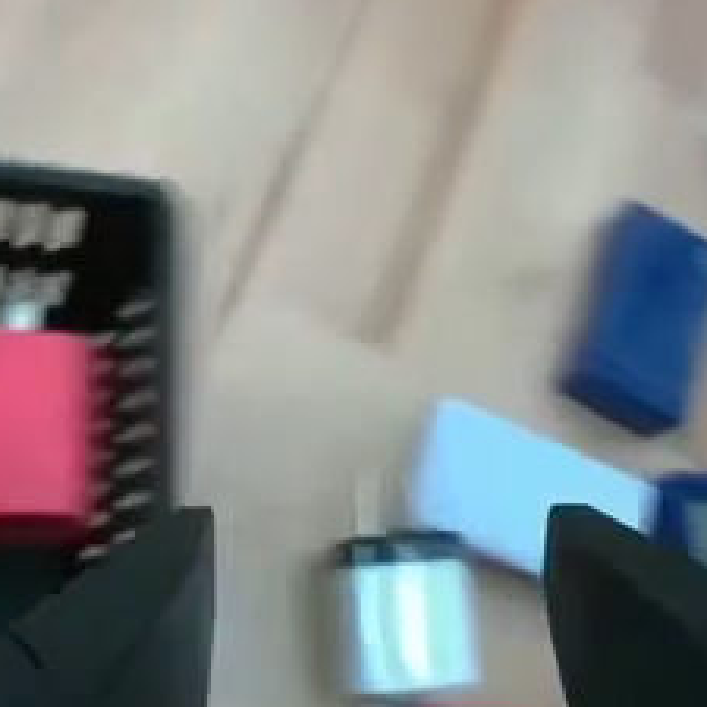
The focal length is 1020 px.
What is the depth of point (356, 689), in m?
0.222
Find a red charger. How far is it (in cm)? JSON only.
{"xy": [17, 372], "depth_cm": 20.4}
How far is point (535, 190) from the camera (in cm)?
30.7
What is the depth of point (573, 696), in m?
0.098
